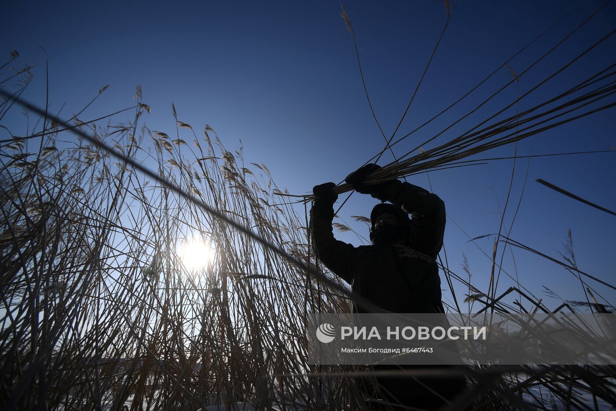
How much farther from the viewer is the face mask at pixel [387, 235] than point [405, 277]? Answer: 0.25m.
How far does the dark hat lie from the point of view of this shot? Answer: 1.74m.
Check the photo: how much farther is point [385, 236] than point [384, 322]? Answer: 0.37m.
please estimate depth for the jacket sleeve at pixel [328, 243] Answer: 1.70m.
